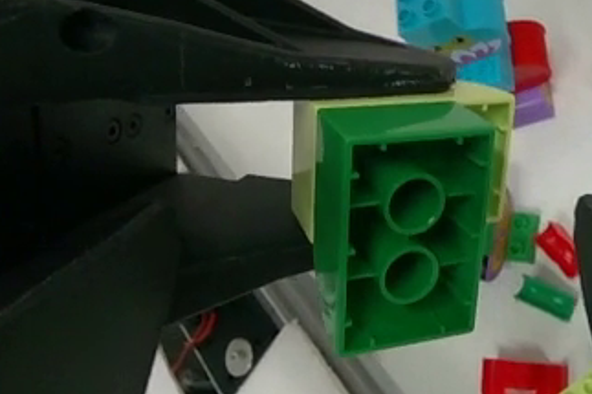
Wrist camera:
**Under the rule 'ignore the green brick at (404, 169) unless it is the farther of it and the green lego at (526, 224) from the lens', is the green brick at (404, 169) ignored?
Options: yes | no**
yes

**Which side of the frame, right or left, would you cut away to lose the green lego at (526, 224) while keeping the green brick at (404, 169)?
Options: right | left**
right

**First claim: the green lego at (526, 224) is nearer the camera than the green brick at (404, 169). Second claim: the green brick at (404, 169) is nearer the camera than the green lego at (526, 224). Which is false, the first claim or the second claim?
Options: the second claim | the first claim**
the first claim

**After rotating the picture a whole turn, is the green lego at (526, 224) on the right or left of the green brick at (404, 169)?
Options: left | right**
right

